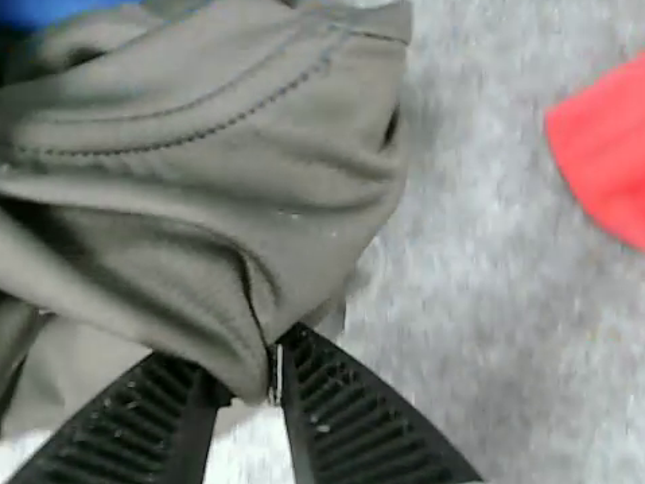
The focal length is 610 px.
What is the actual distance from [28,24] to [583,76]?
15.3 centimetres

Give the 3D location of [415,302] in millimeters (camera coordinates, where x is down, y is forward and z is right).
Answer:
(19, 200, 30)

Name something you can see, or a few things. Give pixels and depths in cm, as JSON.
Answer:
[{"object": "olive shirt", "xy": [171, 170], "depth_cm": 12.0}]

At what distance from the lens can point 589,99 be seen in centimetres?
17.7

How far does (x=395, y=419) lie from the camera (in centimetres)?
9.6

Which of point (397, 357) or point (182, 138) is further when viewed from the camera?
point (397, 357)

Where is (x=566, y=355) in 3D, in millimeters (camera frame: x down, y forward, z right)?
(38, 214, 81)

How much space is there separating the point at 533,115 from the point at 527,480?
13.5 centimetres

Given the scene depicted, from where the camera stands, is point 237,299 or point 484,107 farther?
point 484,107

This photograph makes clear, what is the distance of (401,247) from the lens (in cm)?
19.2

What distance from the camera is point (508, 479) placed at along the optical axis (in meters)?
0.231

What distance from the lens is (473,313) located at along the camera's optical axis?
204 millimetres

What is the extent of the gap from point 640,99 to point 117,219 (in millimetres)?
146

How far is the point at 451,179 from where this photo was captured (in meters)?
0.184

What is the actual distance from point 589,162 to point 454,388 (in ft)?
0.283

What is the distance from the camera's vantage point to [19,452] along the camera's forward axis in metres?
0.213

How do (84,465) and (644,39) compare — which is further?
(644,39)

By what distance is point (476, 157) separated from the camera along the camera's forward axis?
182mm
